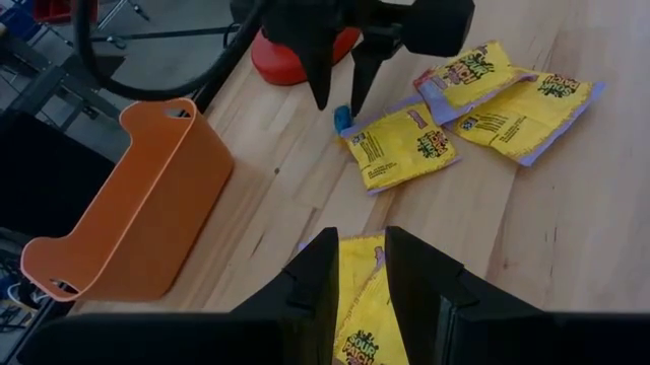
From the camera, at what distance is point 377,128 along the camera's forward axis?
11.45 inches

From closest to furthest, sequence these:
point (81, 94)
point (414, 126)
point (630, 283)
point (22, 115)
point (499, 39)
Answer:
point (630, 283) → point (414, 126) → point (499, 39) → point (22, 115) → point (81, 94)

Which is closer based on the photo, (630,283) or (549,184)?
(630,283)

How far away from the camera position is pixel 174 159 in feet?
0.95

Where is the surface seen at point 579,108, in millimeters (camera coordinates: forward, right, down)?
(224, 174, -53)

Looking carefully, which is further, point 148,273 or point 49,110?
point 49,110

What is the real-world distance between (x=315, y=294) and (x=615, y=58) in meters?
0.31

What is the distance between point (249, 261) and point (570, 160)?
0.26 m

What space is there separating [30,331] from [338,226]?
14.31 inches

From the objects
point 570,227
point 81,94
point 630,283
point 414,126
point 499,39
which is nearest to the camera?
point 630,283

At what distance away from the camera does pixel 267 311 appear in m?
0.06

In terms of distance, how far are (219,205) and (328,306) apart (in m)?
0.30

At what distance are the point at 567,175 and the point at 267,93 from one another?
0.32 metres

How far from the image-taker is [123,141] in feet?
7.50

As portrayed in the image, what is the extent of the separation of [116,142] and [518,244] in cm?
269.9

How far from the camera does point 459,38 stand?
0.21 m

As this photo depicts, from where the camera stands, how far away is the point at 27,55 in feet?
6.67

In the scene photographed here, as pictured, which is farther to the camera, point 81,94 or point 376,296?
point 81,94

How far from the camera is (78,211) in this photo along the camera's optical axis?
80.51 inches

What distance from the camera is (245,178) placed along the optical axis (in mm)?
352

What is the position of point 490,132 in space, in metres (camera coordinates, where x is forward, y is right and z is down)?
(0.250, 0.124, -0.040)

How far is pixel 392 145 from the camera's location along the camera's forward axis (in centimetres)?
27.6

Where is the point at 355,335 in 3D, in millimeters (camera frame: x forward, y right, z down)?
(216, 19, 99)
